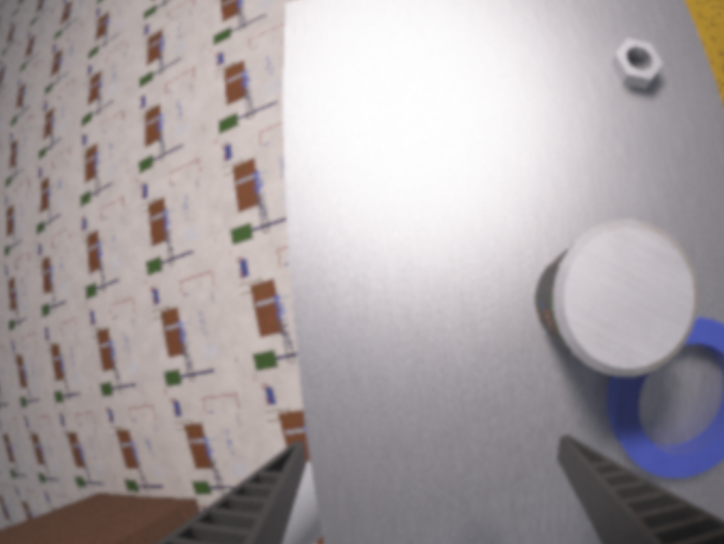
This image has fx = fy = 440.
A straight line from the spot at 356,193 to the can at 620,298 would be 21 cm long.
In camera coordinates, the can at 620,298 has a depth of 16 cm.
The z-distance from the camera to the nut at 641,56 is 26 cm.
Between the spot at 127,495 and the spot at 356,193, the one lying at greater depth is the spot at 127,495.
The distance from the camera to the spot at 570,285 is 16 cm.
